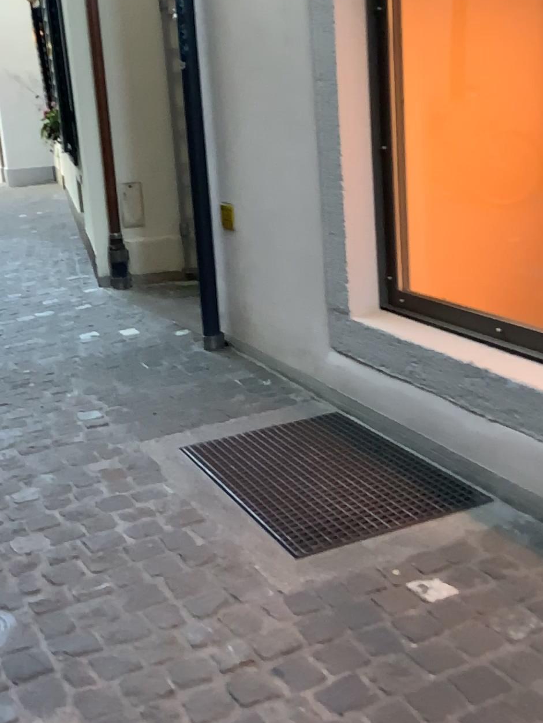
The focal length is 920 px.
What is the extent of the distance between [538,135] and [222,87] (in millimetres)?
1373

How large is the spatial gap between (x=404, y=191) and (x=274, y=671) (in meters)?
1.89

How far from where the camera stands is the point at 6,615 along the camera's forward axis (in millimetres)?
2295

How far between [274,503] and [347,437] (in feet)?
1.93

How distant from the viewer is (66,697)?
6.53 feet

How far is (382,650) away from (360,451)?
45.9 inches

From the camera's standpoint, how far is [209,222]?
433 centimetres

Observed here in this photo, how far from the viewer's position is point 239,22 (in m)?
3.73

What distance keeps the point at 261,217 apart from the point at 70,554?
5.98ft

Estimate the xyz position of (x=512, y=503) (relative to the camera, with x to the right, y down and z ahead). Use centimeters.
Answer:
(68, 40, 268)

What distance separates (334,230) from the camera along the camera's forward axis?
11.1ft

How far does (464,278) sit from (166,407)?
129 centimetres

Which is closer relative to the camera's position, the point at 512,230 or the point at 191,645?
the point at 191,645

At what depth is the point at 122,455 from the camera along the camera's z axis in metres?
3.29

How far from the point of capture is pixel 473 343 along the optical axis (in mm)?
2894

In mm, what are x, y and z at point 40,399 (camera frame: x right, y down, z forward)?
(-989, 162, 3931)

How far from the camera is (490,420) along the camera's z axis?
2.73m

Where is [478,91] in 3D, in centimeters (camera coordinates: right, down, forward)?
(76, -100, 337)

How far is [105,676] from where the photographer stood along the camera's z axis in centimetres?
206
